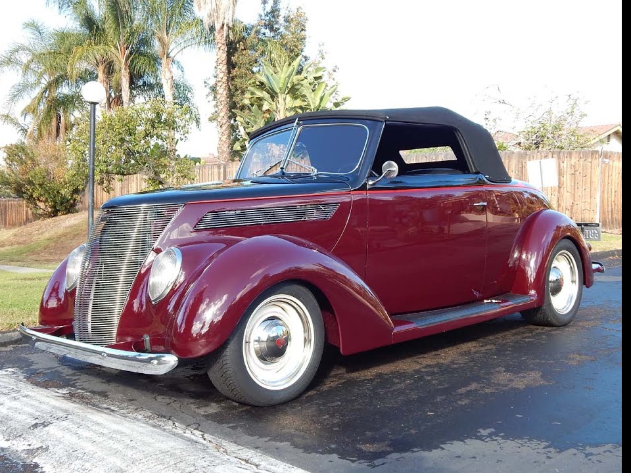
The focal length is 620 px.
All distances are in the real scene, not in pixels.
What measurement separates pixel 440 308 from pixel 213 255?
2.20 m

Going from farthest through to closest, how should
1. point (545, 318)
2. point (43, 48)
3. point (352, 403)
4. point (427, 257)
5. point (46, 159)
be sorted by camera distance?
point (43, 48)
point (46, 159)
point (545, 318)
point (427, 257)
point (352, 403)

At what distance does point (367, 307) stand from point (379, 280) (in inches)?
24.1

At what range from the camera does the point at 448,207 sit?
5.02 m

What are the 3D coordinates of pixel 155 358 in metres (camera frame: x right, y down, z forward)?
(-0.85, 0.65, 3.30)

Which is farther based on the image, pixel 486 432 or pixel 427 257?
pixel 427 257

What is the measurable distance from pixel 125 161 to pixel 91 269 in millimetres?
13592

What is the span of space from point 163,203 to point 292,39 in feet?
85.0

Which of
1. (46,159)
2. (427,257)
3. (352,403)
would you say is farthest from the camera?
(46,159)

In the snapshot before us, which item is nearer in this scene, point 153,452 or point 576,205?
point 153,452

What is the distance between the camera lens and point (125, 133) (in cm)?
1643

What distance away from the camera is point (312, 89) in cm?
2408

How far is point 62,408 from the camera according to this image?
363 centimetres

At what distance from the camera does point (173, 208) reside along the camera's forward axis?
3851 millimetres

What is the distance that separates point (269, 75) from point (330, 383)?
1888 centimetres

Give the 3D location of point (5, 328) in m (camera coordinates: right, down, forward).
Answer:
(-2.96, 0.88, 5.92)

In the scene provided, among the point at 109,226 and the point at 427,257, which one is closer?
the point at 109,226

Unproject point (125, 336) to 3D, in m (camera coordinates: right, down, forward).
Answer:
(-1.12, 0.59, 3.68)

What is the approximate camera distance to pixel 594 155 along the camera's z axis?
16957mm

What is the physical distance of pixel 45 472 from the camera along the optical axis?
2773 millimetres

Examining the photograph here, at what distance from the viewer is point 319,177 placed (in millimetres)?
4661

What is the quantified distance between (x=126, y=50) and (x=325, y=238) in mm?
26687

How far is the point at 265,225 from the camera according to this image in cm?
408
